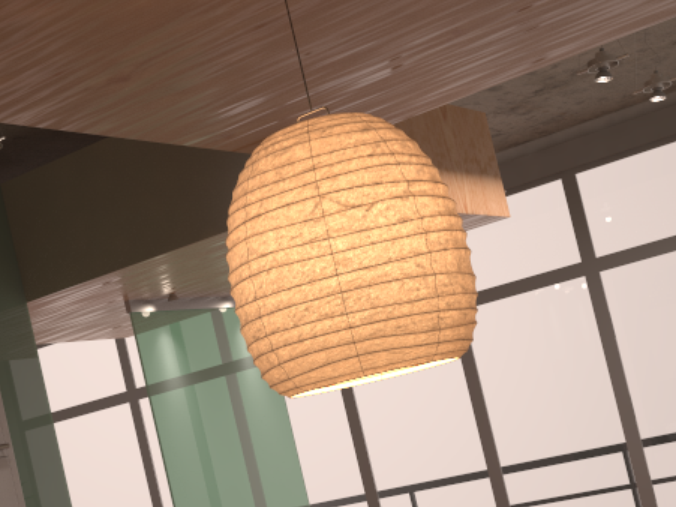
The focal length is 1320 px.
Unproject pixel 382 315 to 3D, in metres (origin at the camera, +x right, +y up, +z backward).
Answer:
(0.07, -0.10, -2.11)

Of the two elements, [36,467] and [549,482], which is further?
[549,482]

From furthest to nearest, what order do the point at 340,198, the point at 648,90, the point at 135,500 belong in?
the point at 135,500 > the point at 648,90 > the point at 340,198

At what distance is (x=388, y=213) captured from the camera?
2141mm

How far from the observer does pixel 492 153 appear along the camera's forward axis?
23.8ft

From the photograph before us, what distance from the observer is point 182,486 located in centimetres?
675

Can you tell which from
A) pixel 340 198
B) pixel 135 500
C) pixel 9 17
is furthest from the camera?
pixel 135 500

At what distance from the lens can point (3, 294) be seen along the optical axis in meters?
5.94

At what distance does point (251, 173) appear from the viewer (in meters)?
2.24

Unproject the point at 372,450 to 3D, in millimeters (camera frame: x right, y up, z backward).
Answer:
(266, -1505, -10135)

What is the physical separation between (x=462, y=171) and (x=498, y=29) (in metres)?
2.57

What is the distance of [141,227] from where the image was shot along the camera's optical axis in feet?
18.8

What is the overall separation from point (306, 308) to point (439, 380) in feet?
25.7

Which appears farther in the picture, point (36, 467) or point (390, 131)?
point (36, 467)

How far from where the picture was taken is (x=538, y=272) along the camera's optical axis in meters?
9.55

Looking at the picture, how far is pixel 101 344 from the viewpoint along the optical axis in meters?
11.4

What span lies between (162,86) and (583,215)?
590 centimetres

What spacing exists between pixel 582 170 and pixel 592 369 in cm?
136

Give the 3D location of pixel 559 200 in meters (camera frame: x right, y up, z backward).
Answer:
(1.51, 0.35, -9.48)

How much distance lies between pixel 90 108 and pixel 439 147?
2976mm

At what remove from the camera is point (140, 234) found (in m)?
5.75

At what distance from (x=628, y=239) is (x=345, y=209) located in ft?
24.2

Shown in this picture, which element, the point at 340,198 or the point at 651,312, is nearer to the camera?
the point at 340,198
